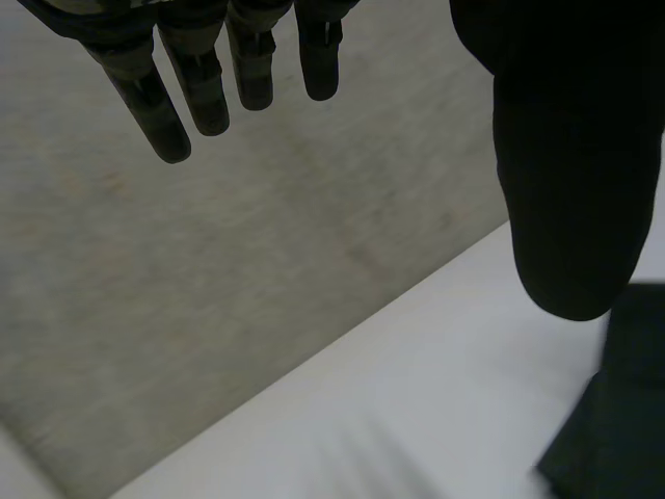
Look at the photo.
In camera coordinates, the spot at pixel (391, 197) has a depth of 0.741 m.
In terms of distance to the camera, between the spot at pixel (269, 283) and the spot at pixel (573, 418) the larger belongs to the spot at pixel (269, 283).
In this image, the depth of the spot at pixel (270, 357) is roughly 0.694 m.
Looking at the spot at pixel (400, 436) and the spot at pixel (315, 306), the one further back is the spot at pixel (315, 306).
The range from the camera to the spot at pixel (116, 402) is 0.633 m.
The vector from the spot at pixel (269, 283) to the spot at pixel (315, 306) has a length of 0.090 m.
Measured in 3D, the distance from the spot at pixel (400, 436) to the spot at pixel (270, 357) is 0.343 m.
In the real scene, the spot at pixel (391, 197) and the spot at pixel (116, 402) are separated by 0.567 m, point to point.
